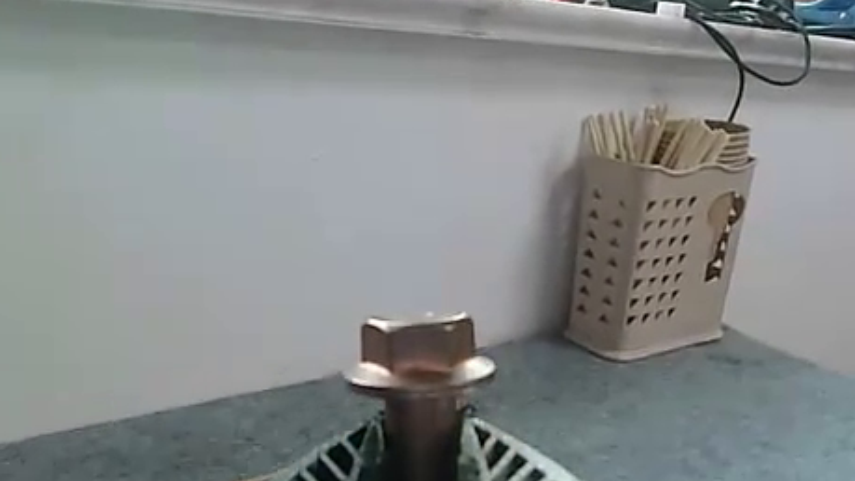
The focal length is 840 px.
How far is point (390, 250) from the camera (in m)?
0.572
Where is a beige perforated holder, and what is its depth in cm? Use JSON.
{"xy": [658, 228], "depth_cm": 59.9}
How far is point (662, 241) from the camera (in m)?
0.608
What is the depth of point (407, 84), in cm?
53.6
